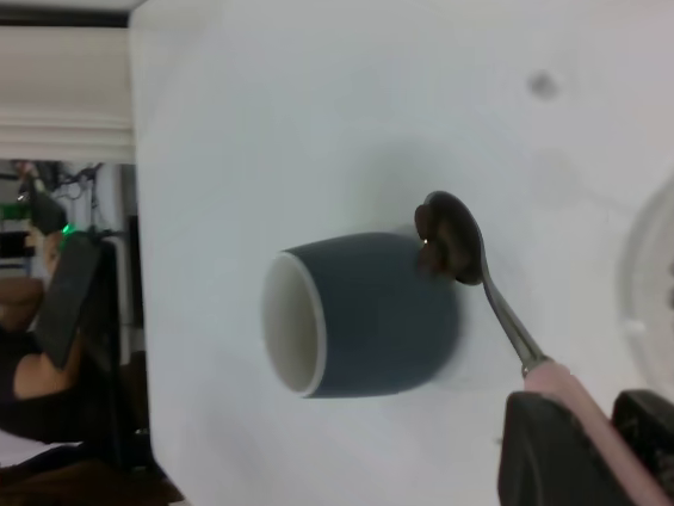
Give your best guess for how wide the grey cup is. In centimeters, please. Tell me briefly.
About 10.9 cm across.
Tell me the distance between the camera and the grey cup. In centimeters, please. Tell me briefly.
The camera is 36.2 cm from the grey cup.
